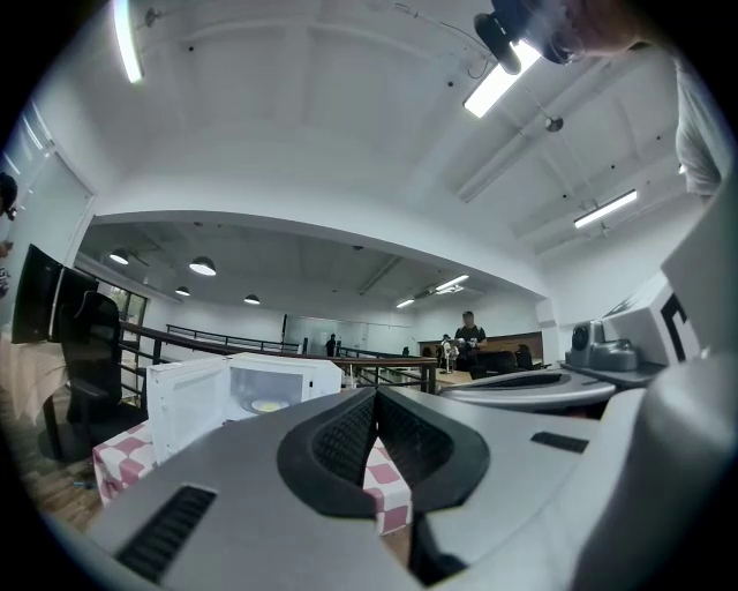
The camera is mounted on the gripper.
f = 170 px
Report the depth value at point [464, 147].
Estimated at 6 ft.
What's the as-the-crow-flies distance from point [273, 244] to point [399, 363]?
13 ft
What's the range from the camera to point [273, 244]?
I'd estimate 12 ft.
